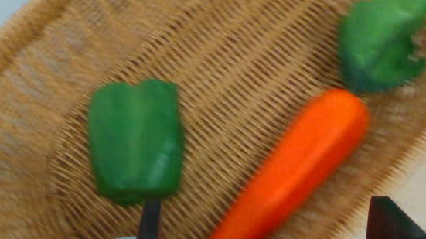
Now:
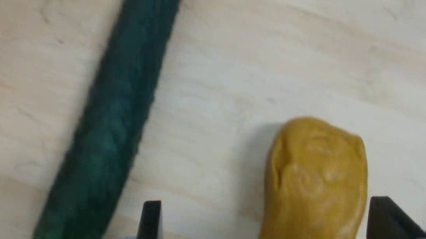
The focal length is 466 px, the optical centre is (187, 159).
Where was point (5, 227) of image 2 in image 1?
out of view
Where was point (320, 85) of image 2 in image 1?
out of view
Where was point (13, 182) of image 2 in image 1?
out of view
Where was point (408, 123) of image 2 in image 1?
out of view
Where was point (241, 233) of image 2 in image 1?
out of view
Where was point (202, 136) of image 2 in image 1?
out of view
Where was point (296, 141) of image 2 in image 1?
out of view
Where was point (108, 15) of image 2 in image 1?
out of view
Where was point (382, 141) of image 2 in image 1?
out of view
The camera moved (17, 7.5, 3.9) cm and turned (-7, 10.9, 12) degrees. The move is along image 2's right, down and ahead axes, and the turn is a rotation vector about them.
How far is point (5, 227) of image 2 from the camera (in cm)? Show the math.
Match in image 1: out of view, so can't triangulate
Depth by eye ≈ 27.4 cm
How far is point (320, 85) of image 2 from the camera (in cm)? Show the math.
Match in image 1: out of view, so can't triangulate
Depth by eye ≈ 29.8 cm
